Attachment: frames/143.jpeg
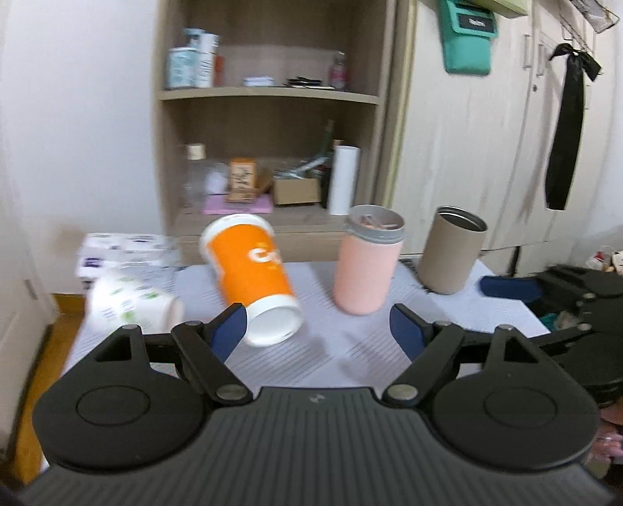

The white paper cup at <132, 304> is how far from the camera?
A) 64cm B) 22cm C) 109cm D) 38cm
B
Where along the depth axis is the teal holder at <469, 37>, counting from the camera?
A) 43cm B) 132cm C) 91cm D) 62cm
A
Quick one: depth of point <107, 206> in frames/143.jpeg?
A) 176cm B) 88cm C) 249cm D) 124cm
B
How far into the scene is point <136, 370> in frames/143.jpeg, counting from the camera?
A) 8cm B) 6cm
B
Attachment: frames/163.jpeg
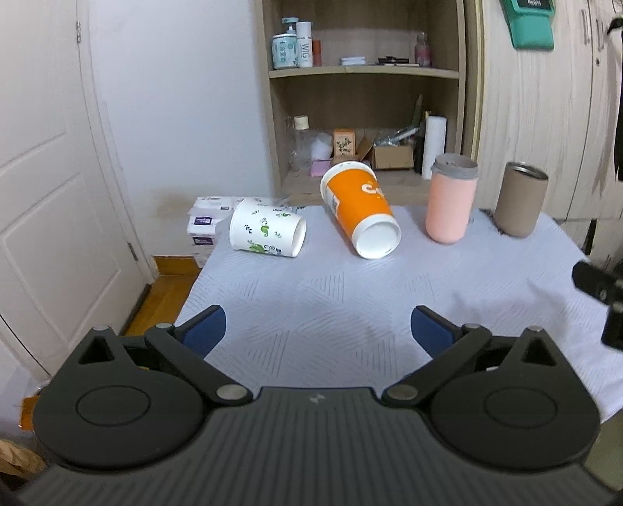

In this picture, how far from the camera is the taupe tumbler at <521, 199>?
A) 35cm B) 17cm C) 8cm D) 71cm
A
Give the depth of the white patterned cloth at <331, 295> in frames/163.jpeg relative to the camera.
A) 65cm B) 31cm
B
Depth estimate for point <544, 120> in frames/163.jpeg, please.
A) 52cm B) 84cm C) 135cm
A
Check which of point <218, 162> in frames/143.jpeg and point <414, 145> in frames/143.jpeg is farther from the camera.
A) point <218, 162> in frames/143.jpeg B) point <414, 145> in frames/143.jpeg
A
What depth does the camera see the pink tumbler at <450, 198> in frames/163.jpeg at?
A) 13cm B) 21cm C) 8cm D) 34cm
D
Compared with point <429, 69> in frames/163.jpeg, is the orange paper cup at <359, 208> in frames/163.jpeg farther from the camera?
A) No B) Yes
A
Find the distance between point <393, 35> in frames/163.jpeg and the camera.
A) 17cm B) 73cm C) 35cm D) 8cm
B
